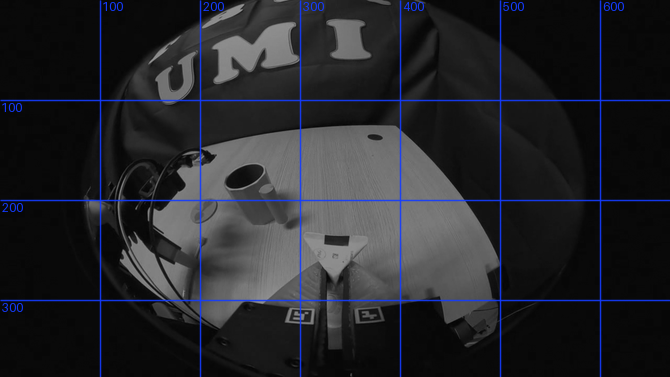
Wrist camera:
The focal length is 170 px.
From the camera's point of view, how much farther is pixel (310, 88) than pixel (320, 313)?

45 cm

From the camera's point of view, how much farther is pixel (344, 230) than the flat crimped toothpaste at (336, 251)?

14 cm

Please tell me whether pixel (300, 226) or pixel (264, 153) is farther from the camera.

pixel (264, 153)

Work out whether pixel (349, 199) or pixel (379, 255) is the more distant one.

pixel (349, 199)

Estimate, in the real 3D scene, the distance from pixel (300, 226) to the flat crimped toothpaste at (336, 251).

16 cm

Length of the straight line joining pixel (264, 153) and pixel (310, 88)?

34 cm

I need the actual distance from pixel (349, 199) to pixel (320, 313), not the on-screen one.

26 cm

